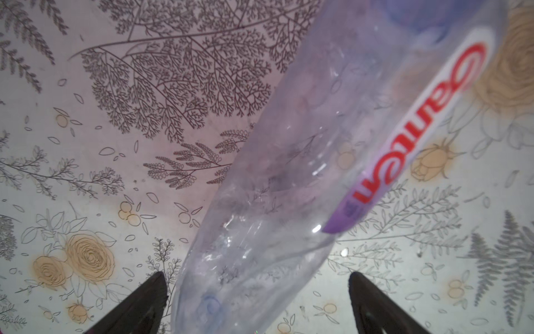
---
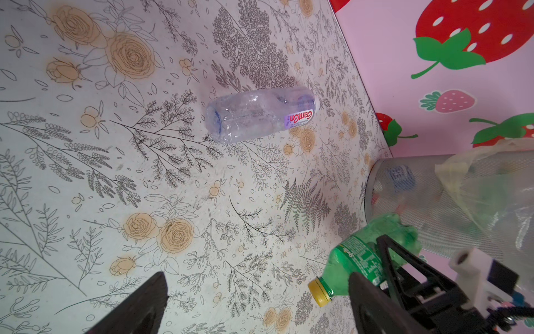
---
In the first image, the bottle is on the right.
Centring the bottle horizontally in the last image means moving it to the left.
